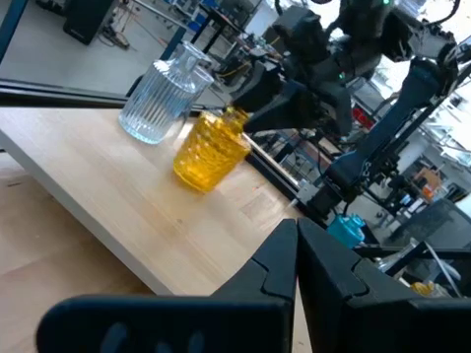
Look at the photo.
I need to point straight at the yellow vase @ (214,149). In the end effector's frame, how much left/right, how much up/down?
It's 7.4 cm to the left and 3.8 cm down in the gripper's frame.

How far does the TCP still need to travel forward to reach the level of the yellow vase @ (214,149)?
Roughly 25.7 cm.

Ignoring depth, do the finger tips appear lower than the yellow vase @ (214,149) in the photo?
Yes.

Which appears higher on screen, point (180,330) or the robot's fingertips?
In the shot, the robot's fingertips appear higher than point (180,330).

